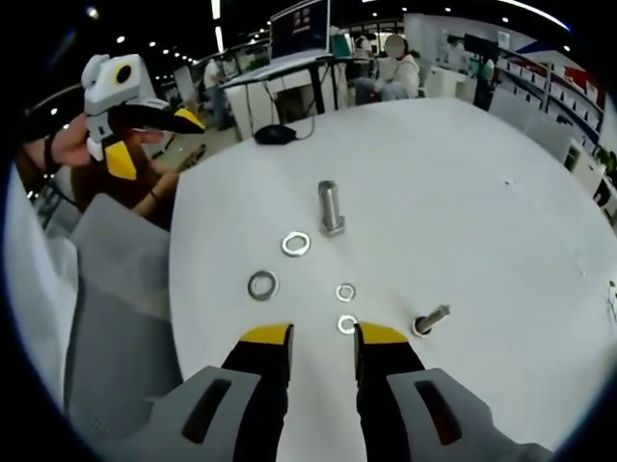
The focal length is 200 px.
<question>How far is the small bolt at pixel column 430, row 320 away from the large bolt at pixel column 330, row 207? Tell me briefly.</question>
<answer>Around 14.5 cm.</answer>
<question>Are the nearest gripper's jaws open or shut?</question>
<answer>Open</answer>
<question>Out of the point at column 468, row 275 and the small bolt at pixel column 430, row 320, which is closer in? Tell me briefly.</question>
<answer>The closer one is the small bolt at pixel column 430, row 320.</answer>
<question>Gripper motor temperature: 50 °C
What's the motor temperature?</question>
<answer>50 °C</answer>
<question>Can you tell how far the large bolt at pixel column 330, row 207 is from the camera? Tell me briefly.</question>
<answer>Close to 21.1 cm.</answer>
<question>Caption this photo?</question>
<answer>A gripper reaches over a white table scattered with metal hardware in a busy indoor space.</answer>
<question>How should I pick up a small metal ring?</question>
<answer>Lower the fingertips to the table and pinch it gently by its outer edges.</answer>
